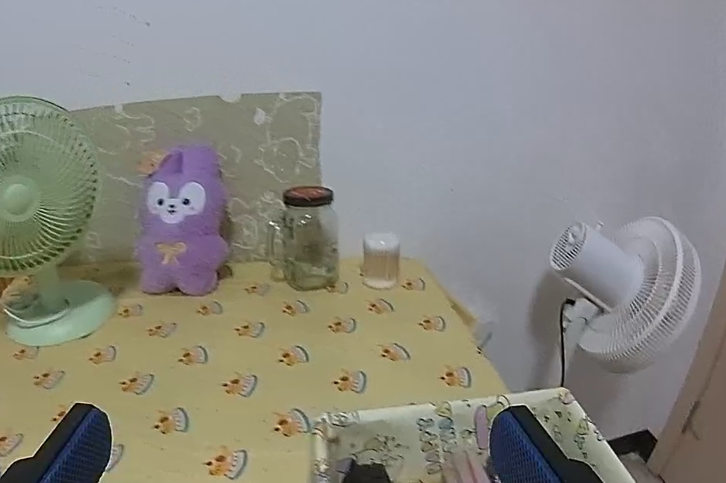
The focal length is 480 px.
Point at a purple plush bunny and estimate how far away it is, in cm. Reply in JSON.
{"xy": [179, 234], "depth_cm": 67.2}
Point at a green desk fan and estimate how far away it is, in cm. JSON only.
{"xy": [18, 217], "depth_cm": 46.2}
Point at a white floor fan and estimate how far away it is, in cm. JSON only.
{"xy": [621, 290], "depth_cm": 66.5}
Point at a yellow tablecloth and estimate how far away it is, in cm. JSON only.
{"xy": [210, 363], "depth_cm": 54.0}
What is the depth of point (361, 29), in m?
0.667
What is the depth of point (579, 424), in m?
0.285
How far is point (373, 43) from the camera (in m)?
0.678
